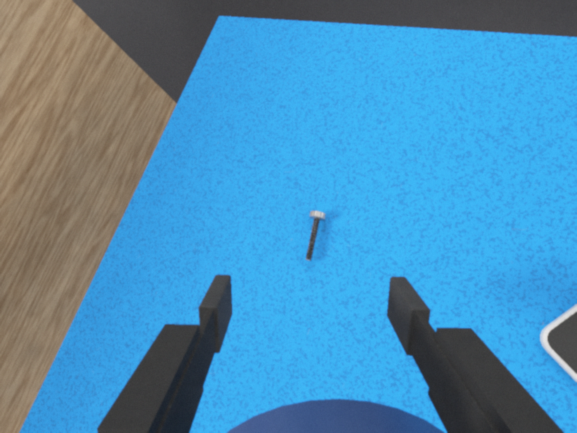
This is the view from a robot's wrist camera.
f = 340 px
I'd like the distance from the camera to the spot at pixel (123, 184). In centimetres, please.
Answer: Looks like 71.5 centimeters.
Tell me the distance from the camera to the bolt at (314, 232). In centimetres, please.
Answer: Somewhere near 29.4 centimeters.
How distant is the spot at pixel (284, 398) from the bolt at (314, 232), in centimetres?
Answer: That's roughly 13.6 centimeters.
